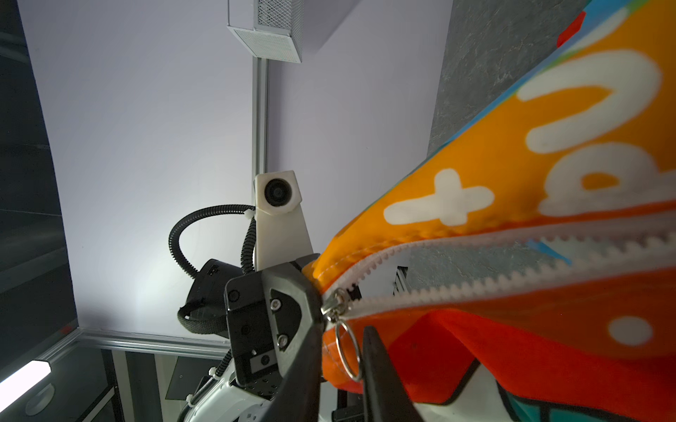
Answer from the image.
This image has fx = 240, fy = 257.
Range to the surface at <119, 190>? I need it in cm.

Around 61.3 cm.

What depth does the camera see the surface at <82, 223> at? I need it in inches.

Somewhere near 25.1 in.

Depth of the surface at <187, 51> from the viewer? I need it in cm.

Somewhere near 53.5 cm.

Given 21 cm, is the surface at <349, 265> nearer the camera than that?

yes

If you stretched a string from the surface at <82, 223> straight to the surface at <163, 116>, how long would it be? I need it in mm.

Estimated: 372 mm.

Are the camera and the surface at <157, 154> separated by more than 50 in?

no

